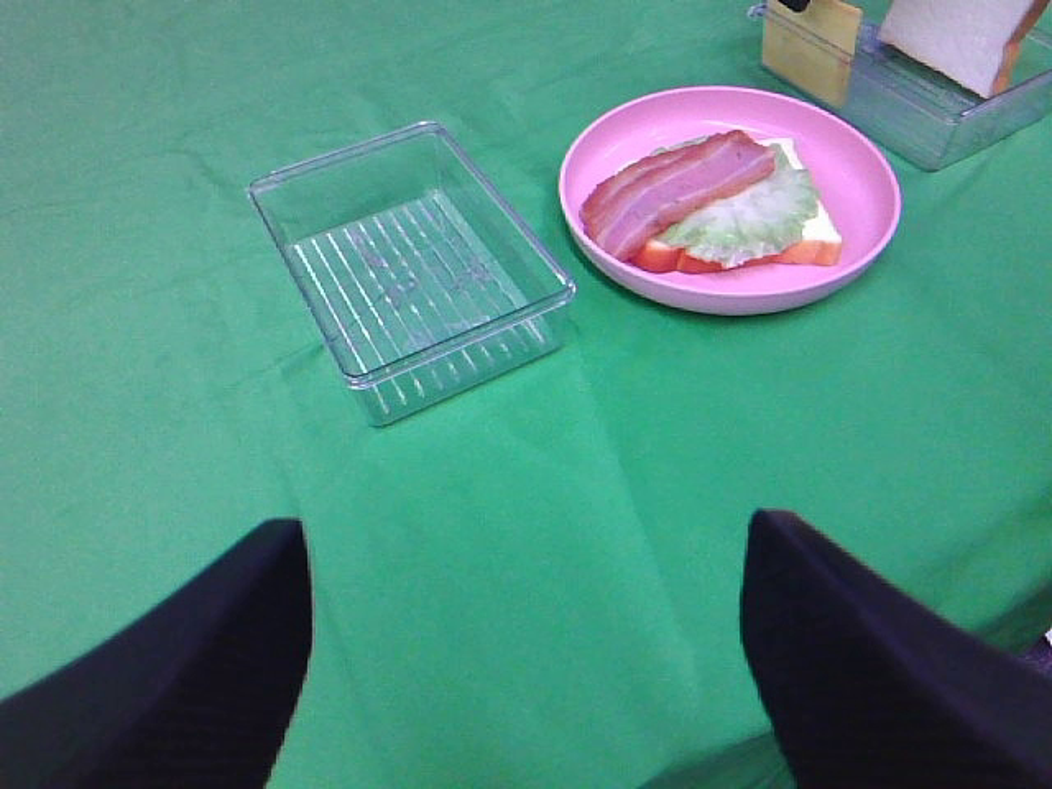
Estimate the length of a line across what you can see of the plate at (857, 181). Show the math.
Real size ≈ 20.7 cm
Opposite edges: (561, 200), (899, 200)
Size in pixels = 899 - 561 = 338 px
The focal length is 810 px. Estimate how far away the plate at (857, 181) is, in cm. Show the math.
Depth = focal length × real size / size in pixels = 810 × 20.7 / 338 = 49.6 cm
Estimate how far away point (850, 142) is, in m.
0.541
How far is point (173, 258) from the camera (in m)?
0.539
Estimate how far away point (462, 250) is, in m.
0.529
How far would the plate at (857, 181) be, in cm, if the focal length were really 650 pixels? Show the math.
Depth = focal length × real size / size in pixels = 650 × 20.7 / 338 = 39.8 cm
